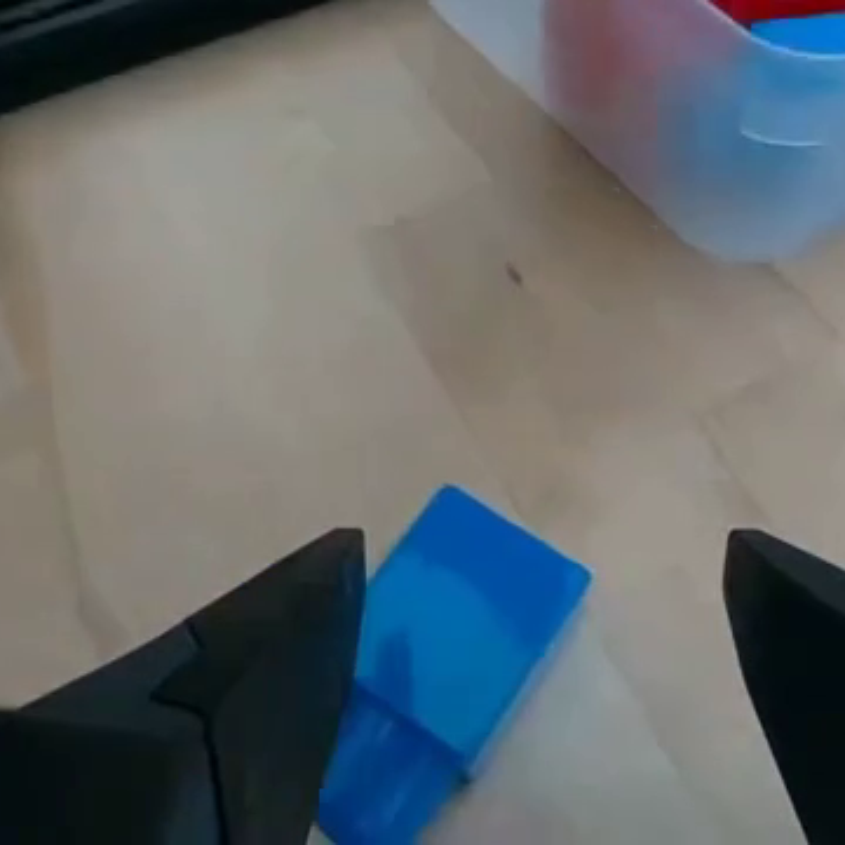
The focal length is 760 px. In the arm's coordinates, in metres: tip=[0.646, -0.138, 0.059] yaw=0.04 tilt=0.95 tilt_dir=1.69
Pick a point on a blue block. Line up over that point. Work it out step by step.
Blue block: at (477, 590)
Going straight down, the gripper lands at: (551, 615)
Offset right in the image ≈ -0.013 m
Offset up in the image ≈ 0.005 m
Image right, in the arm's axes = (cos(yaw), sin(yaw)) = (cos(0.04), sin(0.04)) = (0.999, 0.040)
Image up, in the arm's axes = (-sin(yaw), cos(yaw)) = (-0.040, 0.999)
Move = offset right × image right + offset up × image up = -0.013 × (0.999, 0.040) + 0.005 × (-0.040, 0.999) = (-0.013, 0.004) m
Target = tip + move = (0.646, -0.138) + (-0.013, 0.004) = (0.633, -0.134) m
Distance to move = √((-0.013)² + 0.004²) = 0.014 m
Lined up before the move (within 0.02 m)? 0.014 < 0.02, so yes
